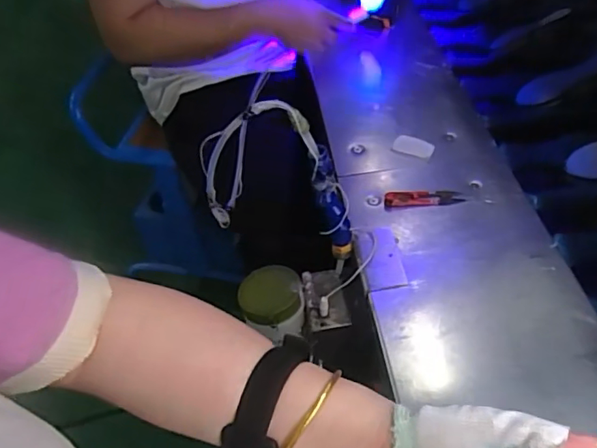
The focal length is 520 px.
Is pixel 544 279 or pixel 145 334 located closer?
pixel 145 334

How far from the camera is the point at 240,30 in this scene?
0.832 metres

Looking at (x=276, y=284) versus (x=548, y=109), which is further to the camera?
(x=548, y=109)

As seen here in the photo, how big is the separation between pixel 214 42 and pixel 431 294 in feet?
1.778

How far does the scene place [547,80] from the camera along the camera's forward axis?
0.836 metres

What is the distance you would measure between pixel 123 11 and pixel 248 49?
0.187m

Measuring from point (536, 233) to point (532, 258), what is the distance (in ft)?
0.128

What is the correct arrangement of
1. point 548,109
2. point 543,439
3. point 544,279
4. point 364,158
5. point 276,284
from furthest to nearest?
point 548,109 > point 364,158 > point 276,284 > point 544,279 > point 543,439

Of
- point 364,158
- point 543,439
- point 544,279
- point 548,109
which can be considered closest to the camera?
point 543,439

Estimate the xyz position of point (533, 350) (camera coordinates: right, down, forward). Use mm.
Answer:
(232, 125, 492)

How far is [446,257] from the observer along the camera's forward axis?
1.904 ft

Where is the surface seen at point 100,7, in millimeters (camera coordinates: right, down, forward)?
(-289, -323, 818)

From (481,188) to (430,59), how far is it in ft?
1.052

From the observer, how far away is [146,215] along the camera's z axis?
121.0cm

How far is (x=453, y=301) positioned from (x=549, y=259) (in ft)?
0.429

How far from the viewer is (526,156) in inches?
29.56

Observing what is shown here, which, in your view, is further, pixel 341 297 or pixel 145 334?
pixel 341 297

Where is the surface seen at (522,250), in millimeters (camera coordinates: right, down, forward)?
(259, 31, 574)

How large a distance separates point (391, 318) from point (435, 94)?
1.370 feet

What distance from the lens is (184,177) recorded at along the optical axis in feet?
3.456

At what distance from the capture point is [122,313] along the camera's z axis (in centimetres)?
33.0

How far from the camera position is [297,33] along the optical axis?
2.723 ft

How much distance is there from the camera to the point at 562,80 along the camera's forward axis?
0.826 m
